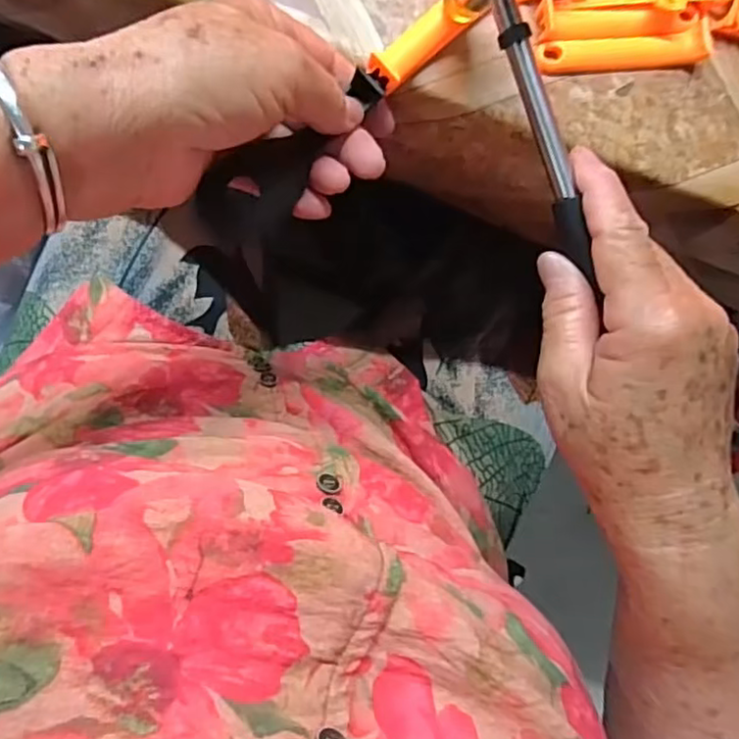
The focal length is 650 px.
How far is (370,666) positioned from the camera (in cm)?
22.8

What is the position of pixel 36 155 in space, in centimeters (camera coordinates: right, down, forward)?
(-10.4, -6.6, 19.1)

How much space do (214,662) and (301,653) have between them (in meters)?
0.03

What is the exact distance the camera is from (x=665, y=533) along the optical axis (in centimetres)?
26.8

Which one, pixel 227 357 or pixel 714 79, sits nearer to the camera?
pixel 714 79

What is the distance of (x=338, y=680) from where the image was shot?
0.22 metres

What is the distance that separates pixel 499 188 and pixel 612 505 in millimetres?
178

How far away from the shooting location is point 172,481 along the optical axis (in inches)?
8.92

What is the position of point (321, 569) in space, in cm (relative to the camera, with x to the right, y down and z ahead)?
(-1.8, 6.7, 21.7)

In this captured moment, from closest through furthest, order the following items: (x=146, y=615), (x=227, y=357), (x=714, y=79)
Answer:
(x=146, y=615) < (x=714, y=79) < (x=227, y=357)

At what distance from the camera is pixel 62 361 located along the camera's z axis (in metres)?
0.39

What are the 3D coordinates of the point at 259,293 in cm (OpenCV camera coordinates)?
(-8.8, -5.8, 48.9)

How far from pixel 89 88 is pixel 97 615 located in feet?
0.53

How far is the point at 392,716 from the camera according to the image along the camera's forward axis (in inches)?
8.75

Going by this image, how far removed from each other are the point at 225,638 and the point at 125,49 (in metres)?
0.19

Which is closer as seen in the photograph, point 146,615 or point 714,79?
point 146,615

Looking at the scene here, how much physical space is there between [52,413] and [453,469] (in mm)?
251

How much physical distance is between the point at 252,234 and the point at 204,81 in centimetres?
26.6

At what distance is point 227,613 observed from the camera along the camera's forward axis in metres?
0.21

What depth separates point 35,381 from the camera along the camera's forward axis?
0.38 m

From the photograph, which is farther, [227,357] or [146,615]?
[227,357]

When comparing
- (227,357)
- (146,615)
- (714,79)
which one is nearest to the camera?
(146,615)

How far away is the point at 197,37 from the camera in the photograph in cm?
21.1
